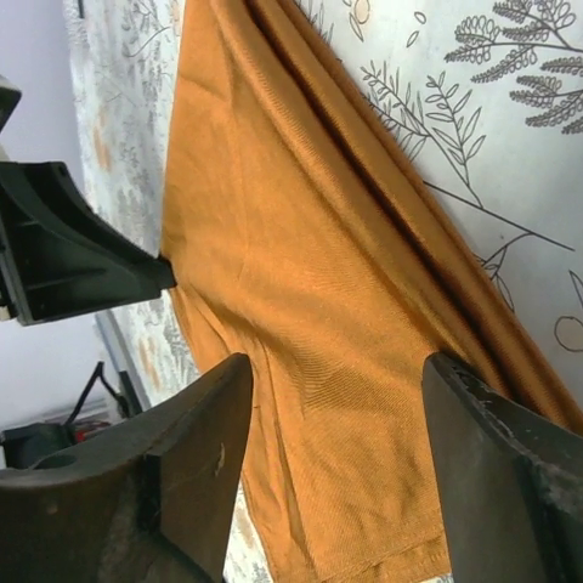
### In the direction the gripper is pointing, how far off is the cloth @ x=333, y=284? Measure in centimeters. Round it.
Approximately 4cm

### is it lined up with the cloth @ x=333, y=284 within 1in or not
Yep

